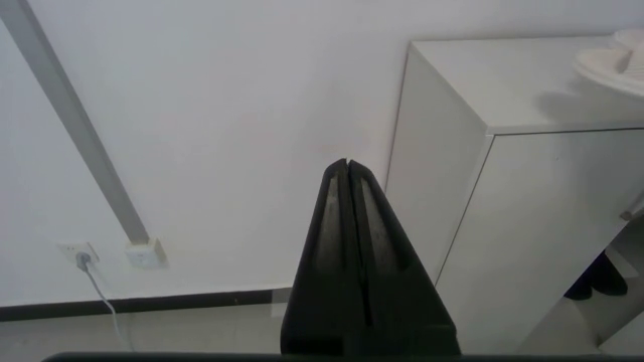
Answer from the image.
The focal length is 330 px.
1. Distance between pixel x=445, y=92 and pixel x=253, y=68 please
Give it in centimetres. Return JSON.
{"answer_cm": 29}
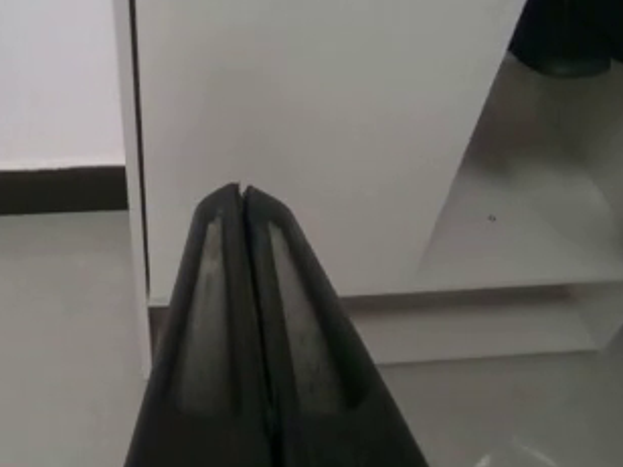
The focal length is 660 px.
2. Distance between pixel x=316, y=122 and pixel x=561, y=453 please
Give it in centimetres. Return JSON.
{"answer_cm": 44}
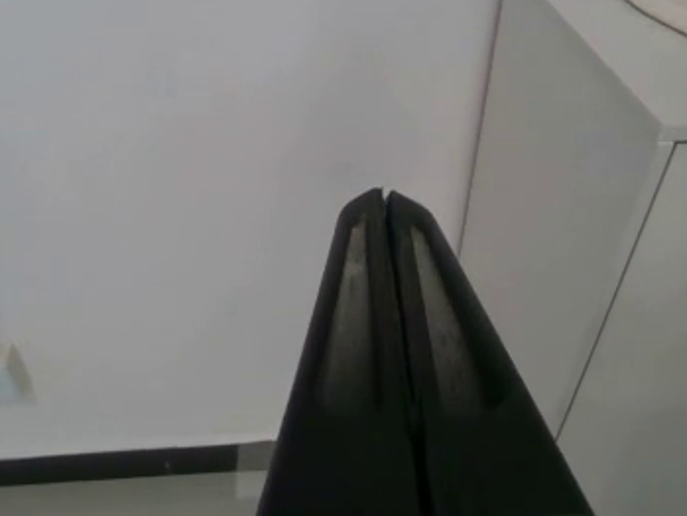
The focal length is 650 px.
3. Distance between pixel x=0, y=505 and pixel x=343, y=166 please
Give it in centimetres. Return JSON.
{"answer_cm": 68}
